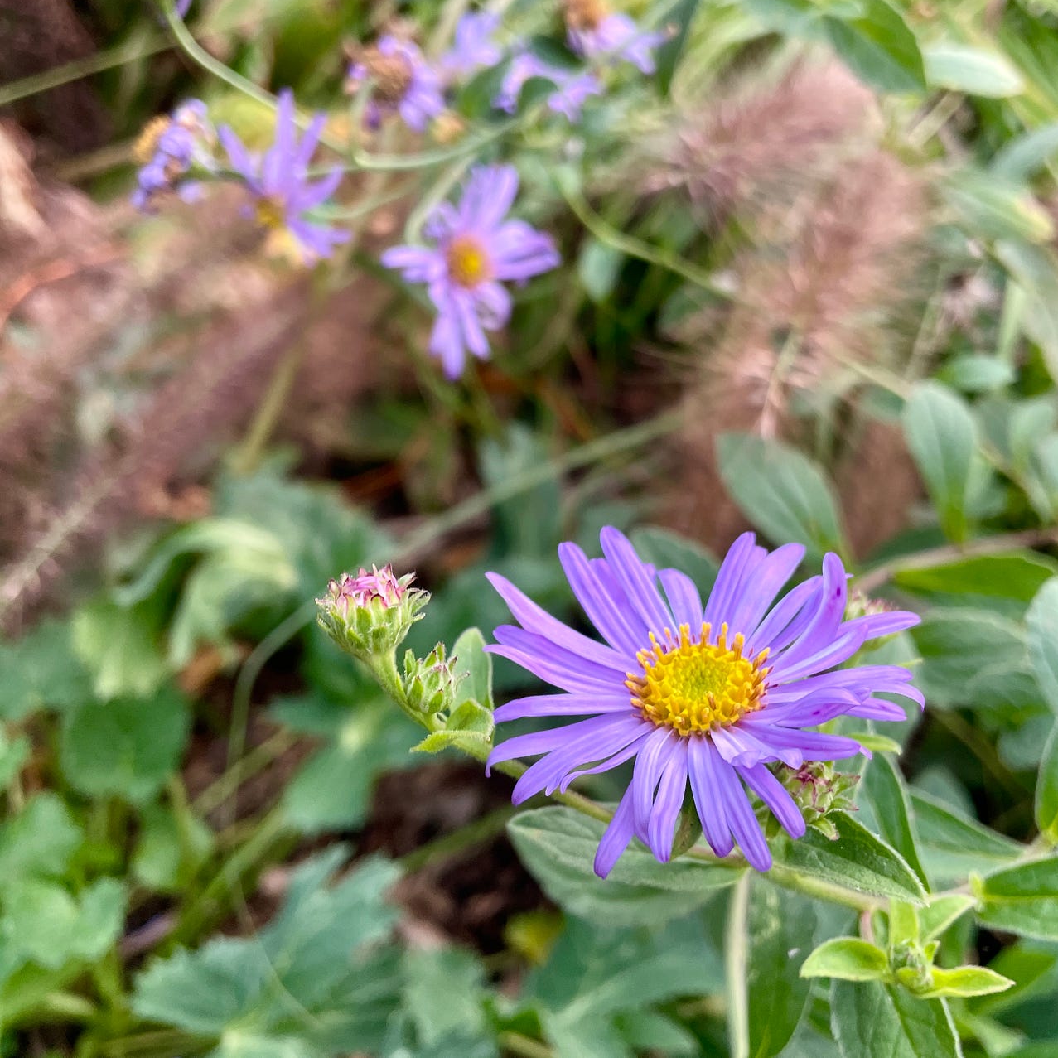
[request] Need depth of the yellow disc floret located at <698, 680> from the camera.
[reply] 14.6 cm
[request] Find the distance between the purple aster flower located at <693, 690> and the camera.
[reply] 14.6 cm
[request] what's the real distance the yellow disc floret located at <698, 680> to the point at <762, 597>
[reply] 1.2 cm
[request] From this vantage point, how far off is the green leaf located at <627, 881>?
[reply] 14.6 cm
[request] Is the unopened bud cluster located at <381, 634> more than 30 cm from where the picture was taken?
[reply] No
